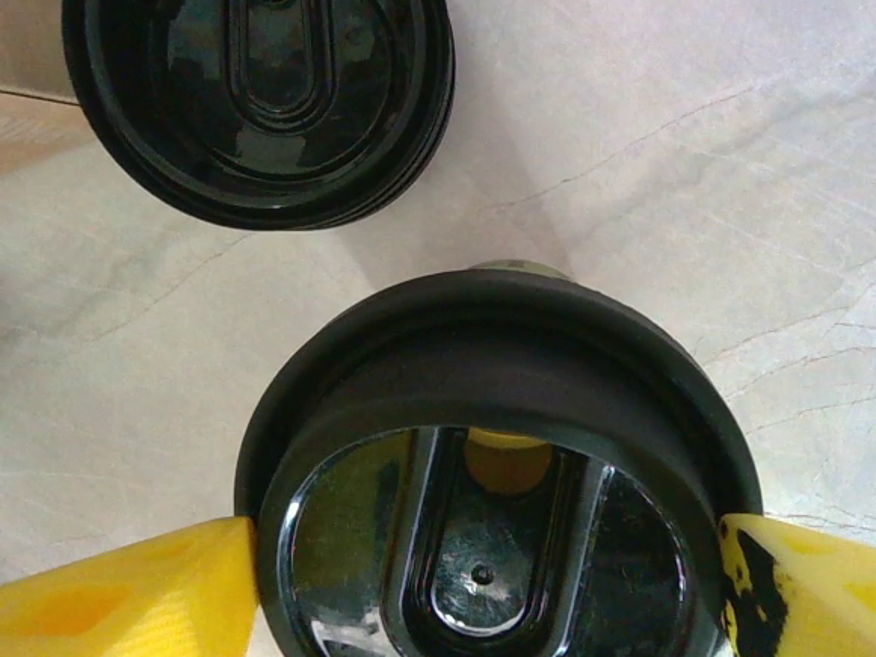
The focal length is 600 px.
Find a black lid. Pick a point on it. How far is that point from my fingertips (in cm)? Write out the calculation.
Where the fingertips would meet: at (485, 549), depth: about 9.3 cm
Black lid: at (269, 95), depth: about 15.6 cm
Forward = object depth - fingertip depth = 15.6 - 9.3 = 6.3 cm
Right of the fingertips: about -5.6 cm
Down from the fingertips: about -9.6 cm
Distance = sqrt(forward^2 + right^2 + down^2) = sqrt(6.3^2 + (-5.6)^2 + (-9.6)^2) = 12.8 cm
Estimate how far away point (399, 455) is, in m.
0.078
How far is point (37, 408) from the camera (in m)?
0.227
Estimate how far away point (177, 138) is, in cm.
15.2
